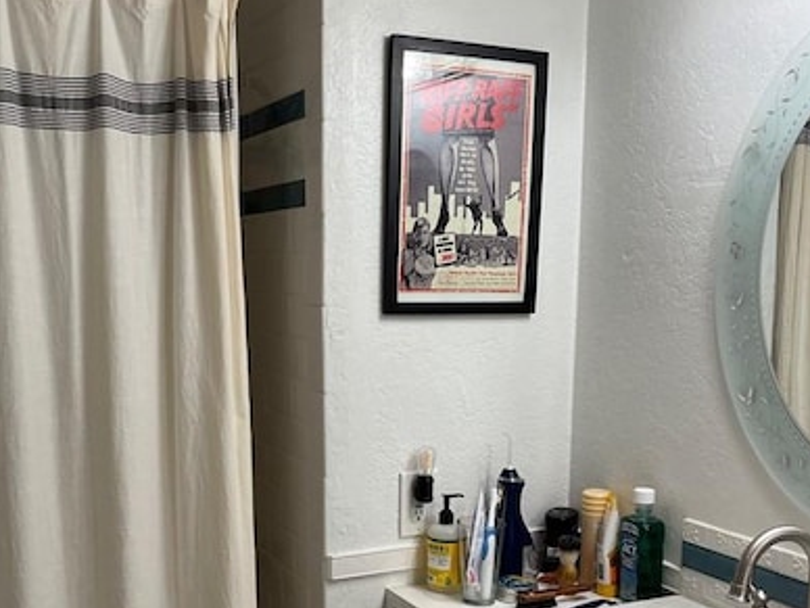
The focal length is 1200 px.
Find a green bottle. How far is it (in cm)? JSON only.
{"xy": [641, 548], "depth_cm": 209.7}
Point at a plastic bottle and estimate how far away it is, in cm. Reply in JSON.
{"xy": [481, 552], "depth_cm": 210.8}
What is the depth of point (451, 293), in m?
2.19
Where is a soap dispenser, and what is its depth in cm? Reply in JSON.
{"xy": [443, 550], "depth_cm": 217.4}
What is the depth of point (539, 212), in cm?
224.8
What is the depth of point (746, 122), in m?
1.92
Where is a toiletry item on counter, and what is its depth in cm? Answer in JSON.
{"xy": [512, 527], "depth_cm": 221.0}
